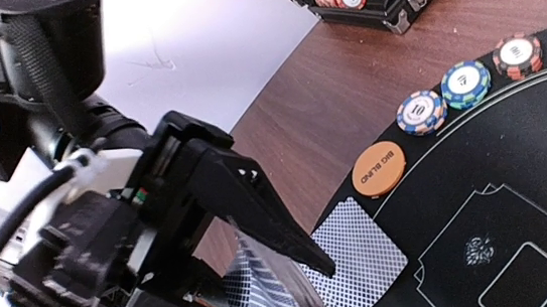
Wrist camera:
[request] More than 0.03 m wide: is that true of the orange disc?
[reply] Yes
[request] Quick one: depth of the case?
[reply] Approx. 0.310 m
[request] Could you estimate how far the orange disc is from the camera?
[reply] Approx. 0.267 m
